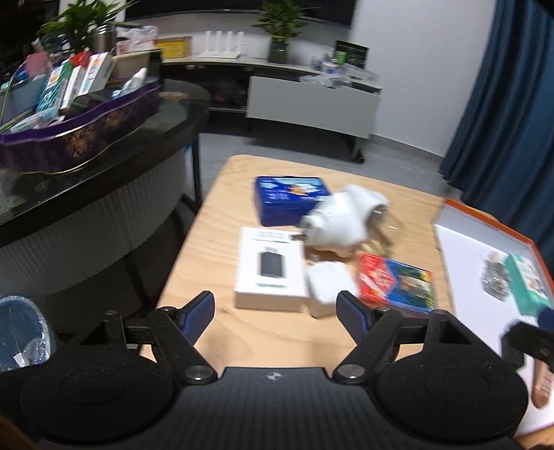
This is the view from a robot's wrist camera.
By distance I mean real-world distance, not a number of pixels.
What distance is there between point (311, 45) and point (319, 62)? Roughly 10.0 inches.
What distance is there between point (176, 75) and point (232, 154)? Roughly 21.5 inches.
What distance is there between point (112, 256) and point (108, 144)? Roughly 7.7 inches.
For this image, determine the depth of point (176, 75). Roughly 42.5 inches.
Say whether point (108, 144) is located less than 6 inches from the camera that shot this. No.
depth of point (112, 256) Roughly 14.7 inches.
